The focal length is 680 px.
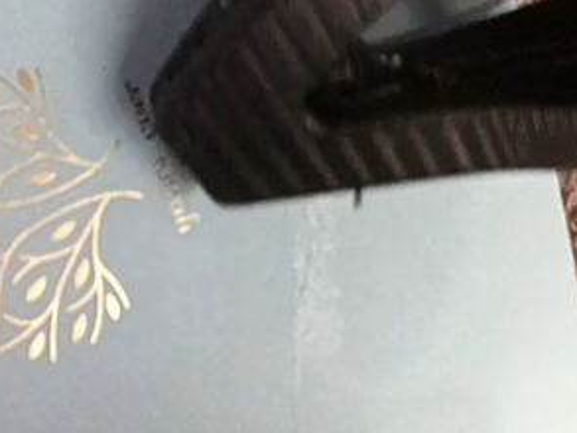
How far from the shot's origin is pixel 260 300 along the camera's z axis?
0.284 ft

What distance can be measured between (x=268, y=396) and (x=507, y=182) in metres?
0.056

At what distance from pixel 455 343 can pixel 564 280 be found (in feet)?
0.106

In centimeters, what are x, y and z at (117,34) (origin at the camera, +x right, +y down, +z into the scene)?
(-2.0, -2.1, 7.6)

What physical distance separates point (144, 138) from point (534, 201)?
7.3cm

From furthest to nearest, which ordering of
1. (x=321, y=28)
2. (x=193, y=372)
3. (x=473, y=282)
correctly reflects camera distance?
(x=473, y=282)
(x=193, y=372)
(x=321, y=28)

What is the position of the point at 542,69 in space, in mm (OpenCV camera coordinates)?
(28, -17, 71)

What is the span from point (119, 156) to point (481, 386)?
72 millimetres

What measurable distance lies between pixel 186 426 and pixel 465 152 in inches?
1.86

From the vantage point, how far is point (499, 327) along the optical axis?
11.2 cm

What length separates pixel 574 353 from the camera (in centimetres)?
12.7

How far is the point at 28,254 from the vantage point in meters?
0.071

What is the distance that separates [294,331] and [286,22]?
0.044 meters

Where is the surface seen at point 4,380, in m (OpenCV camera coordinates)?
(-0.032, 0.018, 0.070)

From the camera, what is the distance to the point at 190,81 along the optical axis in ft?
0.218

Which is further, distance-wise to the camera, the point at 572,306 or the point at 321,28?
the point at 572,306

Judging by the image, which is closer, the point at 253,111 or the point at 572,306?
the point at 253,111

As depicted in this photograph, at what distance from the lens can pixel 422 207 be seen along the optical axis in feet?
0.333

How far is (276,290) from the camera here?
8.8cm

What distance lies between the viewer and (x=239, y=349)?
85 millimetres

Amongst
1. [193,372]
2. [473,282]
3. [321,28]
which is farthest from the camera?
[473,282]

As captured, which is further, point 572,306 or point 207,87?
point 572,306

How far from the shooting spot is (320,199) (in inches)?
3.58
